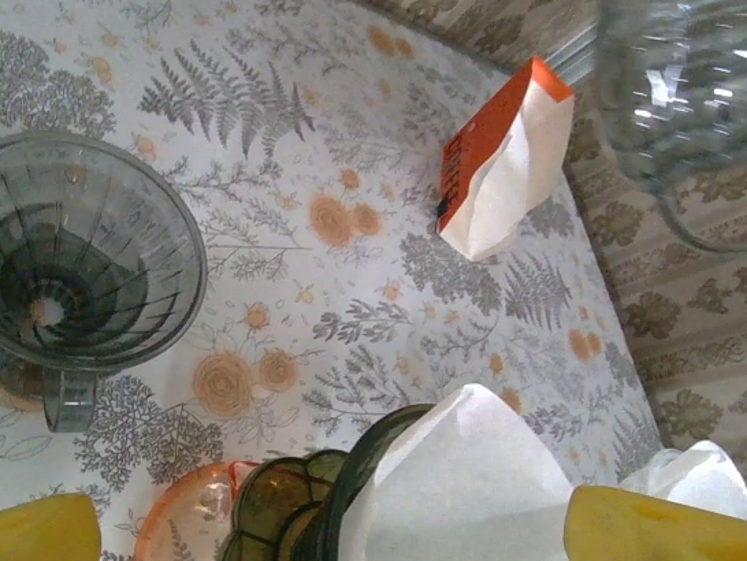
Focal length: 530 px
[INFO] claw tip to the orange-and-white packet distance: 44.2 cm
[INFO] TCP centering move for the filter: Right: 5.3 cm, down: 8.6 cm
